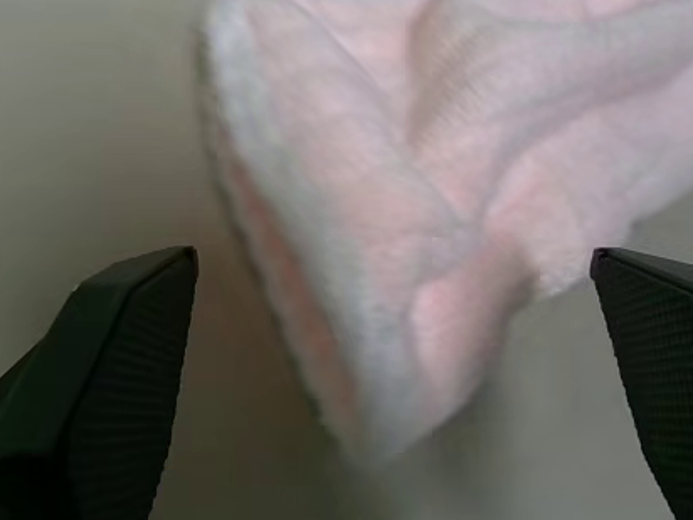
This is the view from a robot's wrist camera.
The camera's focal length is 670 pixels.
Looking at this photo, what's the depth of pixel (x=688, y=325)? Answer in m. 0.080 m
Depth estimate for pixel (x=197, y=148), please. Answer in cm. 14.7 cm
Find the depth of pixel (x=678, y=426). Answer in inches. 3.3 in
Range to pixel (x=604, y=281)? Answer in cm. 10.4 cm
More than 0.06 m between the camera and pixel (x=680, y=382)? yes
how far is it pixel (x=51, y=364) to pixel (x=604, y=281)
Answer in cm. 8.0 cm
